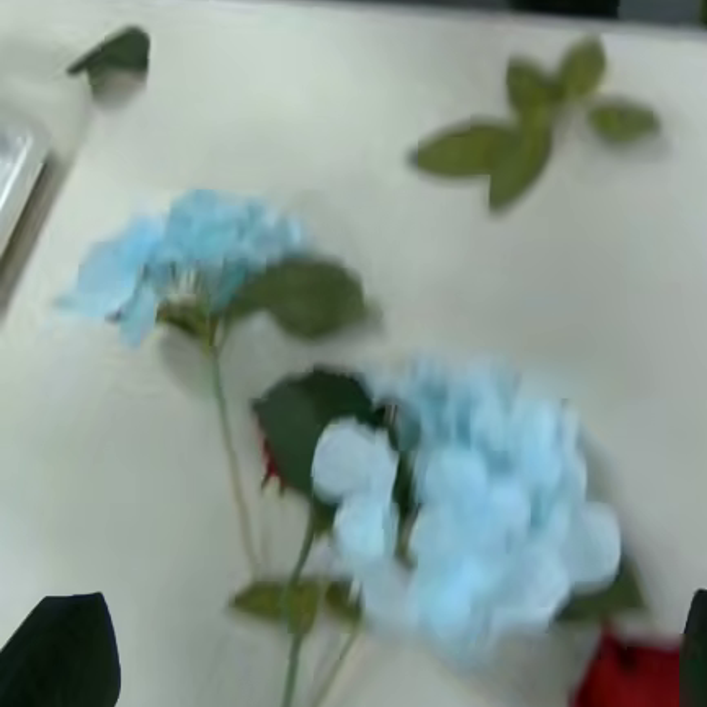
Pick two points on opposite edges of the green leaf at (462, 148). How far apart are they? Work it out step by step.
True size ≈ 3.5 cm
Endpoints: (462, 126), (462, 177)
Apparent size = 177 - 126 = 51 px
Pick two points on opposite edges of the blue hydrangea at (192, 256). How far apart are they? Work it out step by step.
True size ≈ 13.2 cm
Endpoints: (82, 313), (278, 212)
Apparent size = √((278 - 82)² + (313 - 212)²) = 220 px
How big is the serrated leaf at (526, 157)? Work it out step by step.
True size ≈ 5.9 cm
Endpoints: (491, 207), (548, 127)
Apparent size = √((548 - 491)² + (207 - 127)²) = 98 px
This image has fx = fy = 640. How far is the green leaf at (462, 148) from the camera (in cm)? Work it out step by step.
Distance from the camera = focal length × true size / apparent size = 640 × 3.5 / 51 = 43.9 cm
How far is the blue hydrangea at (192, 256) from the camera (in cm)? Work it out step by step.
Distance from the camera = focal length × true size / apparent size = 640 × 13.2 / 220 = 38.4 cm
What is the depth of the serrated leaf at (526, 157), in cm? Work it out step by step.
Distance from the camera = focal length × true size / apparent size = 640 × 5.9 / 98 = 38.5 cm
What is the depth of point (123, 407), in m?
0.539
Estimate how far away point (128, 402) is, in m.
0.537
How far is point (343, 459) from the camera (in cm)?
31.4
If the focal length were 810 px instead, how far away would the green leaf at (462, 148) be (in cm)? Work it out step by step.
Distance from the camera = focal length × true size / apparent size = 810 × 3.5 / 51 = 55.6 cm
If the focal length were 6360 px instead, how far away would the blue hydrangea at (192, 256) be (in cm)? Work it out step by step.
Distance from the camera = focal length × true size / apparent size = 6360 × 13.2 / 220 = 381.6 cm
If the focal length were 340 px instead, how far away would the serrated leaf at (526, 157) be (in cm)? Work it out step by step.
Distance from the camera = focal length × true size / apparent size = 340 × 5.9 / 98 = 20.5 cm
